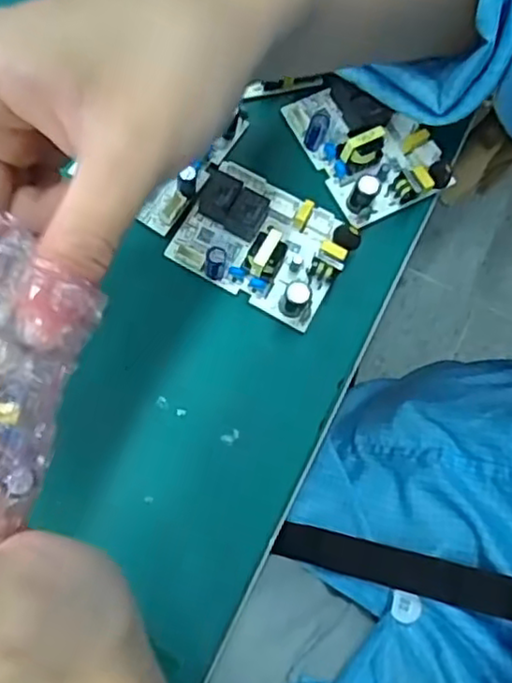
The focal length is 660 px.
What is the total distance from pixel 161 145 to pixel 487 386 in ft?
1.307

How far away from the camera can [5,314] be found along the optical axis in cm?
16.4

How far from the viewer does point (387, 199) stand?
13.75 inches

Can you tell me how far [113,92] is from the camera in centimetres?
16.8

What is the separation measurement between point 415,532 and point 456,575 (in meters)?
0.037

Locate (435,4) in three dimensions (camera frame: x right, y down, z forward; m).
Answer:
(0.072, -0.138, 0.270)

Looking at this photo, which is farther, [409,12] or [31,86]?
[409,12]

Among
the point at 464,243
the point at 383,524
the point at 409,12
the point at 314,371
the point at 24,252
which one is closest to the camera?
the point at 24,252

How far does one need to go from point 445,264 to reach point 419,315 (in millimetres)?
127

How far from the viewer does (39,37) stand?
0.163m

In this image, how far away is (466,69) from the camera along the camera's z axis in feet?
0.968

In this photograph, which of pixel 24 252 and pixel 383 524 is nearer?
pixel 24 252

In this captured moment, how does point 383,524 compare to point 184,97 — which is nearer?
point 184,97

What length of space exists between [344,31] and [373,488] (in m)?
0.329

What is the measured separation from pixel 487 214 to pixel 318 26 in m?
1.164

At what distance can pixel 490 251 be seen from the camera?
1276 millimetres

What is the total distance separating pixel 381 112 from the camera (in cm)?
34.3

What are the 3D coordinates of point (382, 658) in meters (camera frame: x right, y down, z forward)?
(0.073, 0.188, 0.423)

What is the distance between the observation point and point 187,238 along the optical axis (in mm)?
334

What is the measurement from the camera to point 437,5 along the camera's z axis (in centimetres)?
27.2

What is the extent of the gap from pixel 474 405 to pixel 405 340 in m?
0.698

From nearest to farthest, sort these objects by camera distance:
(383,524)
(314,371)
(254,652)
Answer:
(314,371)
(254,652)
(383,524)

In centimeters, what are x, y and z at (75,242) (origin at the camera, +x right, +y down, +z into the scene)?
(-4.9, -2.7, 17.2)
